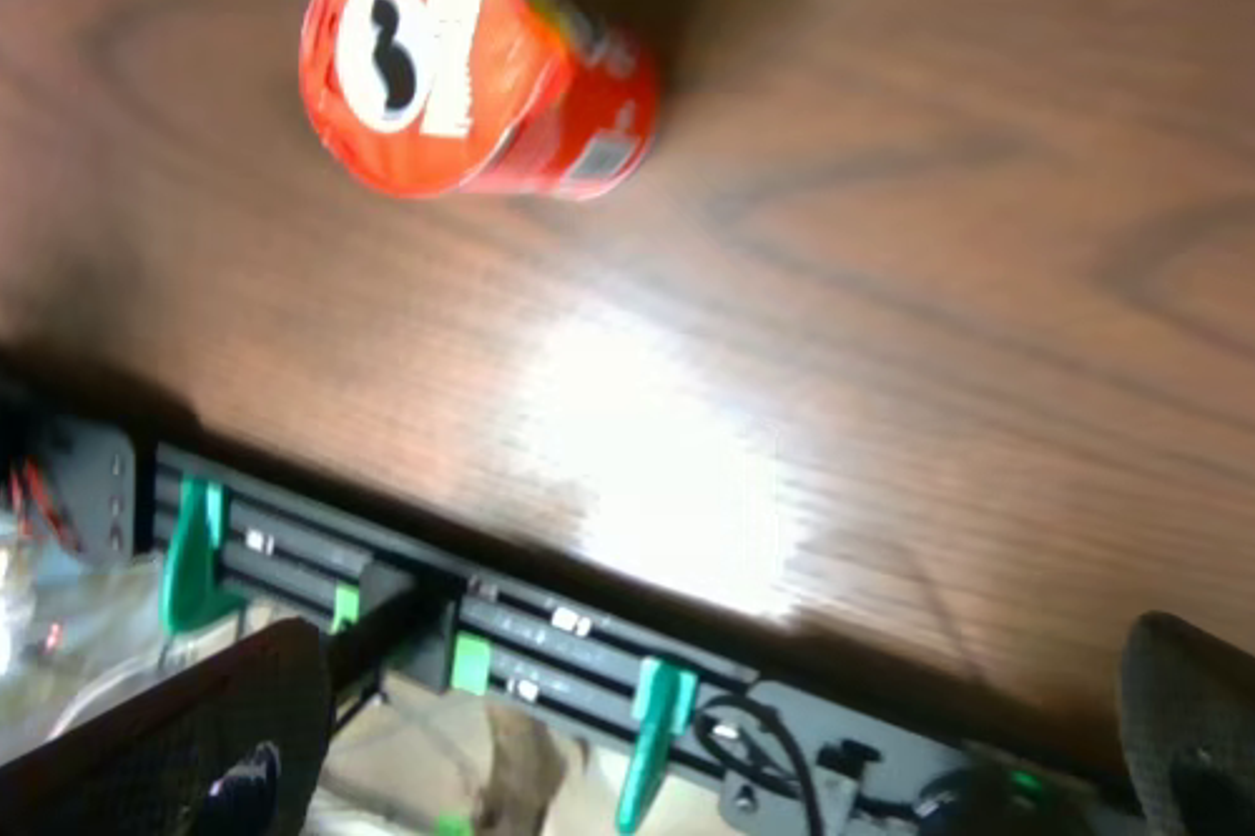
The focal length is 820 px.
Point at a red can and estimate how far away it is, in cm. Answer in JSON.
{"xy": [478, 94], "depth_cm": 21.3}
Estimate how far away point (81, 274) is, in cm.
39.6
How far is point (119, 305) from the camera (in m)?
0.39
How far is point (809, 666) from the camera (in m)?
0.32
